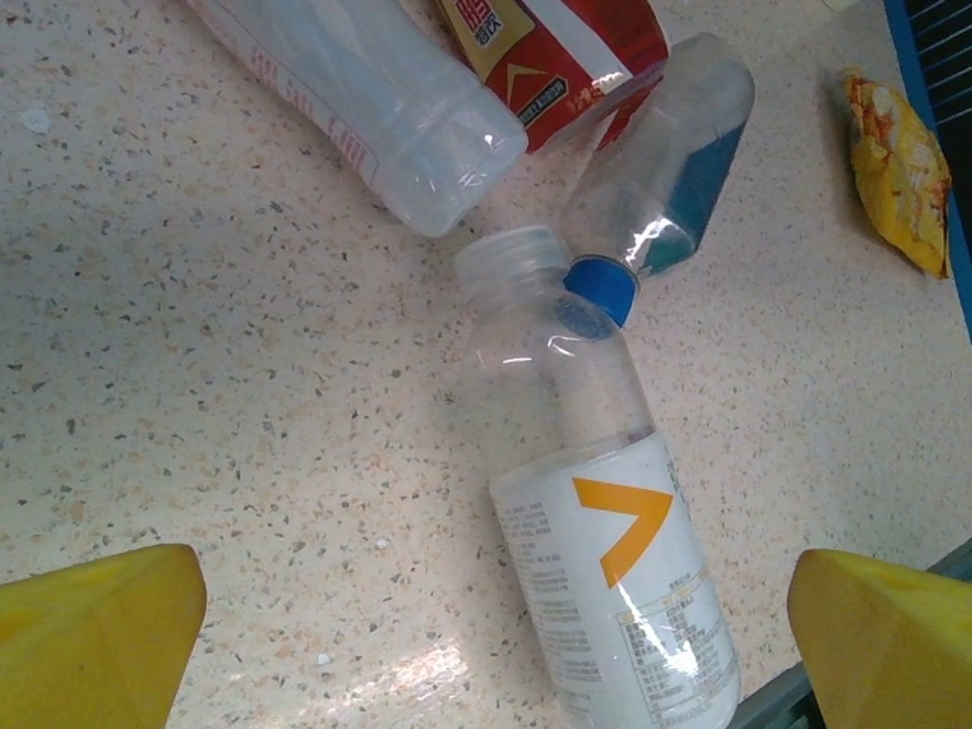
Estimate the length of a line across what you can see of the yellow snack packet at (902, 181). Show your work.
Actual size ≈ 14.3 cm
Edges: (881, 84), (922, 269)
Size in the image = √((922 − 881)² + (269 − 84)²) = 189 px
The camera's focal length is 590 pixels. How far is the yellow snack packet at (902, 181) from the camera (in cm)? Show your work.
Depth = focal length × actual size / size in the image = 590 × 14.3 / 189 = 44.6 cm
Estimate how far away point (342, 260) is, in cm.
22.2
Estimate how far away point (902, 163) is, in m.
0.445
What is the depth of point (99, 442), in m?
0.173
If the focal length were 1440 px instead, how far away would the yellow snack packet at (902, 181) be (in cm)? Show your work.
Depth = focal length × actual size / size in the image = 1440 × 14.3 / 189 = 109.0 cm
